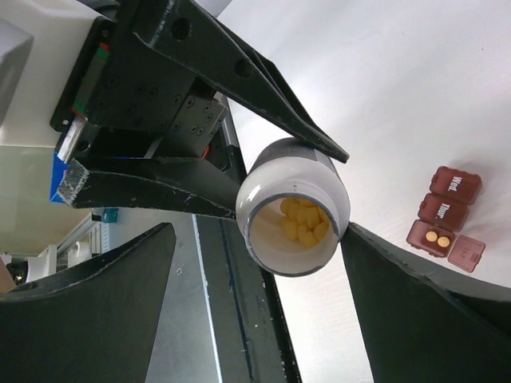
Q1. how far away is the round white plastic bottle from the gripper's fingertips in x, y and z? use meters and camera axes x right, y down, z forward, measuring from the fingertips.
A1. [0.014, -0.027, -0.019]

